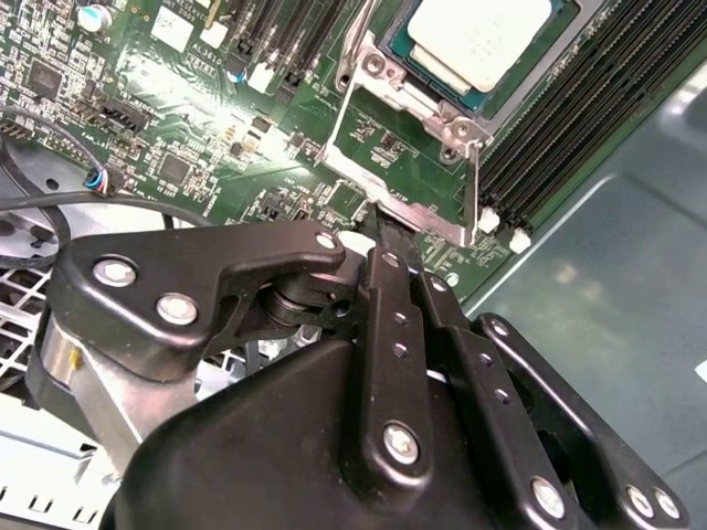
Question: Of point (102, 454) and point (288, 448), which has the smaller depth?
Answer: Going with point (288, 448).

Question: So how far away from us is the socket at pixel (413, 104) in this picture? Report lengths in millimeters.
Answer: Roughly 179 mm from the viewpoint.

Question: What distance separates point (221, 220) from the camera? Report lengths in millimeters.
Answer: The depth is 212 mm.

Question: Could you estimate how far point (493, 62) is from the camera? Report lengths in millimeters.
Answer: 169 mm from the camera.

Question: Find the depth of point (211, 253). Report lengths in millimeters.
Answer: I'd say 88 mm.

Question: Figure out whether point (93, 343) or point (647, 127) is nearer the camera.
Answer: The nearer one is point (93, 343).

